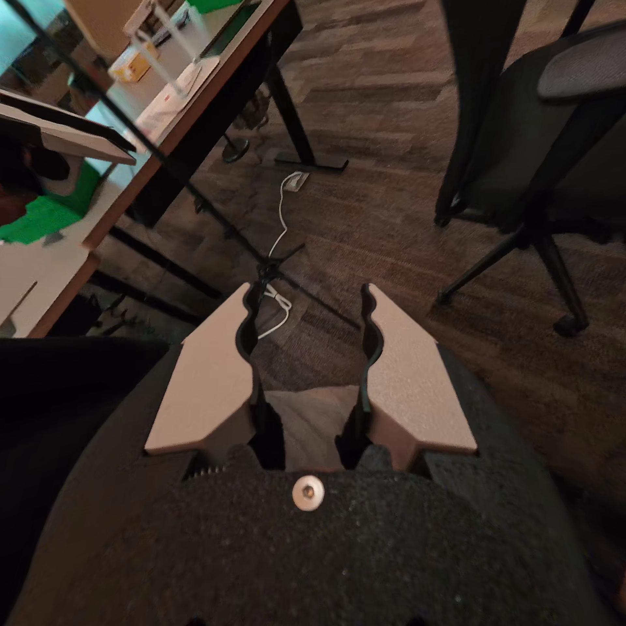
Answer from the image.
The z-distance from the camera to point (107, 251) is 2.24 m.
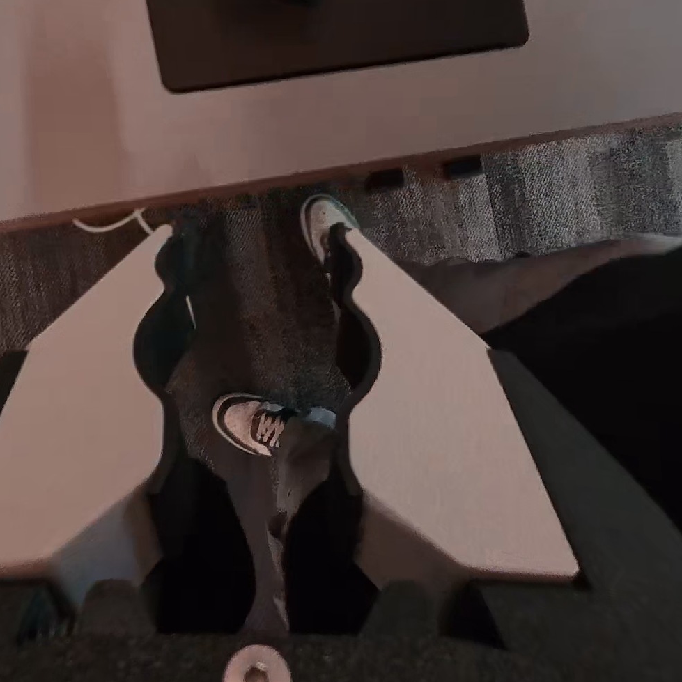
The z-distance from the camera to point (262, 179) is 0.35 m.
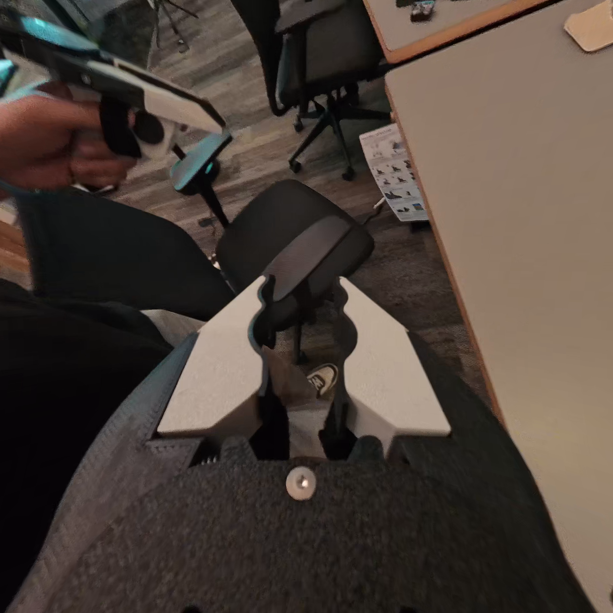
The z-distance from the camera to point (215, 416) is 0.07 m.
